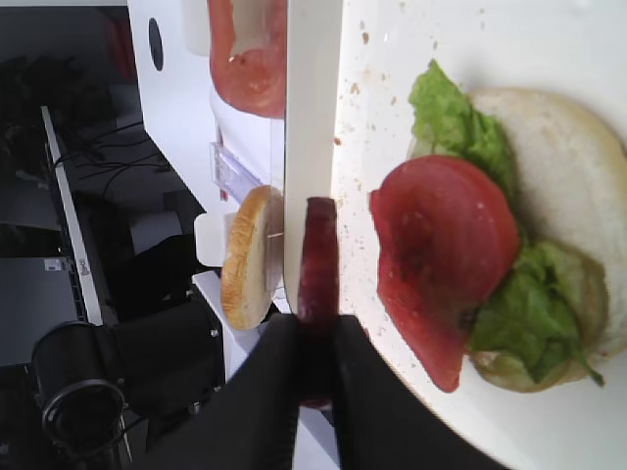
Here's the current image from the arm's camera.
Tell me by how much the point at 77,305 is farther from the camera than the tomato slice located at 447,239. Roughly is fine. Spell it out.
eighty-two centimetres
The point at 383,375 and the point at 451,84: which is further from the camera?
the point at 451,84
Tell me: the point at 223,373 or the point at 365,381, which is nearer the camera?
the point at 365,381
Please tell me the depth of the point at 166,355 as seen from the camera. Roughly is fine. Spell it out.
forty-three centimetres
Camera distance of the point at 258,97? Roughly is fine. Spell it out.
twenty-five centimetres
What is the true 3D distance from the point at 223,373 to the tomato slice located at 447,239? Roughly is fine. Spell it out.
thirty-eight centimetres
